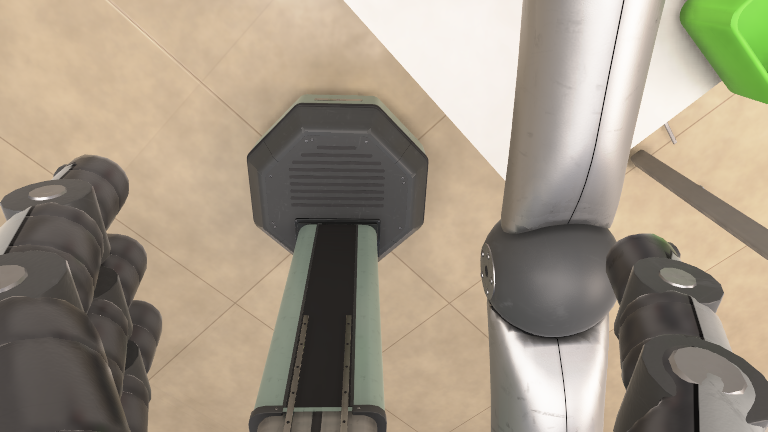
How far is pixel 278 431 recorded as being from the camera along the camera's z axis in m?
0.749

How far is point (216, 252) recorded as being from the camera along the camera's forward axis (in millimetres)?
1709

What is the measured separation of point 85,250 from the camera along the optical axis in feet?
0.279

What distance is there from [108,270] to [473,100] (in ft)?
2.122

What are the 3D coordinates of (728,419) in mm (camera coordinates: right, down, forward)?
(55, 33, 74)

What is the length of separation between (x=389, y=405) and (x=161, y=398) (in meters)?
1.011

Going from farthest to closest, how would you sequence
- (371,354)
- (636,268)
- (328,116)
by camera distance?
1. (328,116)
2. (371,354)
3. (636,268)

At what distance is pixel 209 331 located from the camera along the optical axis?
1.880 m

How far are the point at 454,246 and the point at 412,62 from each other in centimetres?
114.0

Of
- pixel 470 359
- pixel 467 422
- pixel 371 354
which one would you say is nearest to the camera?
pixel 371 354

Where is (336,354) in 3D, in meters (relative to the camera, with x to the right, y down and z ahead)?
(-0.092, 0.268, 0.896)

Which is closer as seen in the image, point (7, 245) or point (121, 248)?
point (7, 245)

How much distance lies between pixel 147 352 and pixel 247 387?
210.5cm

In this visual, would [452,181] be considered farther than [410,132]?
Yes

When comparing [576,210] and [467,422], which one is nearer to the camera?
[576,210]

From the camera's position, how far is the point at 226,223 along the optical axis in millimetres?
1655

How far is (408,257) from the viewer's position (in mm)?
1750

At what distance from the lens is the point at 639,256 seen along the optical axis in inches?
4.89

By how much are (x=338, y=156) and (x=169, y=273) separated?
0.906 metres

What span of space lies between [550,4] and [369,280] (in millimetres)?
929

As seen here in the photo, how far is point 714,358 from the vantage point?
0.282 feet

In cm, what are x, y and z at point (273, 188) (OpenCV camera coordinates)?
(-31.5, -7.8, 132.1)

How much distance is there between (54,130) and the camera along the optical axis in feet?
4.848
